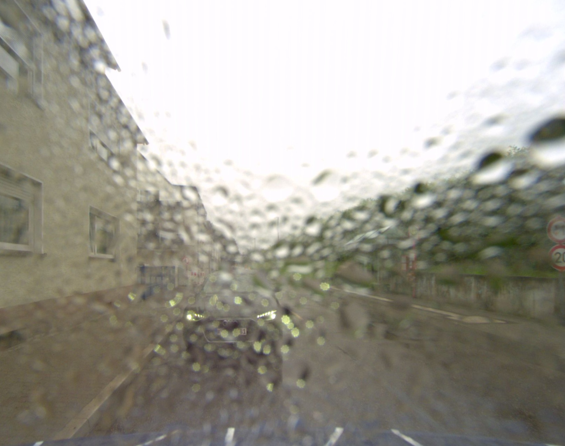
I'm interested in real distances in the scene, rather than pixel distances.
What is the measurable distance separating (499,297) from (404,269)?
5668 millimetres

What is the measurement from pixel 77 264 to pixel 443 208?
15.0 metres

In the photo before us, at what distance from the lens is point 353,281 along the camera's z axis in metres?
22.3

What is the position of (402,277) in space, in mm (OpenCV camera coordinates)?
(5561, 2711, 16283)

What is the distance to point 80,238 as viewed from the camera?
7.17 metres

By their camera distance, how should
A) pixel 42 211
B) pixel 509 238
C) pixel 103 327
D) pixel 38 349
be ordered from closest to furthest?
pixel 38 349, pixel 42 211, pixel 103 327, pixel 509 238

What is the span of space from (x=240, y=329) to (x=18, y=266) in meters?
3.98

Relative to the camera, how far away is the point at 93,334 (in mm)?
6528

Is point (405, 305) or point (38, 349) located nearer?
point (38, 349)

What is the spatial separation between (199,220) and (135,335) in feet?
74.7

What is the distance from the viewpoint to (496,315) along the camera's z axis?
32.6 feet

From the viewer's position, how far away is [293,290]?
20.6 m

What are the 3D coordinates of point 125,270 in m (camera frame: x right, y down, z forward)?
(-5.54, 1.62, 10.39)

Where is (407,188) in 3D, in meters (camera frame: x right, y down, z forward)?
(6.38, -1.65, 18.68)

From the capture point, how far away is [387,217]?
68.1ft

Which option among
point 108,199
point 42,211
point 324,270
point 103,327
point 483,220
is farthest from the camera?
point 324,270

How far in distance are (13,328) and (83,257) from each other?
2.97m

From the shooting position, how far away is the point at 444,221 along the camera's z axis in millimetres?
16201

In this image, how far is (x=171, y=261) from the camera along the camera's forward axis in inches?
1080

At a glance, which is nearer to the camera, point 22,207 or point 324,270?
point 22,207

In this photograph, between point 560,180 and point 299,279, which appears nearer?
point 560,180

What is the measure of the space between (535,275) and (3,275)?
1364cm

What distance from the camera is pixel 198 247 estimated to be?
28113 millimetres
